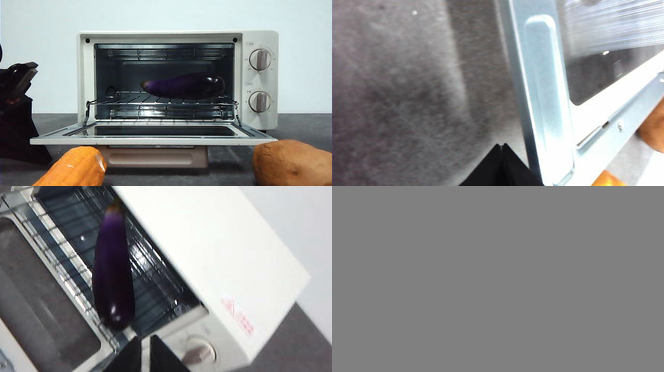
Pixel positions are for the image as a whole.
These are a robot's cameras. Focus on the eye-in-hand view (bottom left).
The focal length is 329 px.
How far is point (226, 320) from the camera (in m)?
0.330
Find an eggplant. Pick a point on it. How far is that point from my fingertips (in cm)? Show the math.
Where the fingertips would meet: at (146, 345), depth ≈ 12.3 cm
Eggplant: at (112, 269), depth ≈ 40.2 cm
Forward = object depth - fingertip depth = 40.2 - 12.3 = 27.9 cm
Right of the fingertips ≈ -4.0 cm
Down from the fingertips ≈ -2.6 cm
Distance = √(forward² + right² + down²) = √(27.9² + (-4.0)² + (-2.6)²) = 28.3 cm
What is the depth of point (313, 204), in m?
0.671
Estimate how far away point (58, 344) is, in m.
0.445
